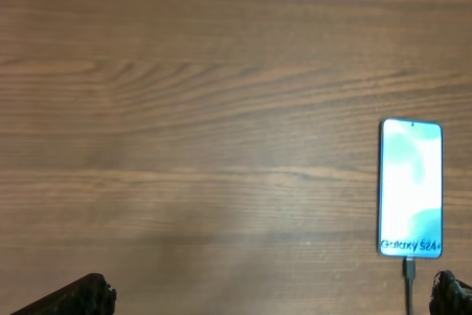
estimated width of the phone - 7 centimetres
the phone size along longest axis - 16 centimetres
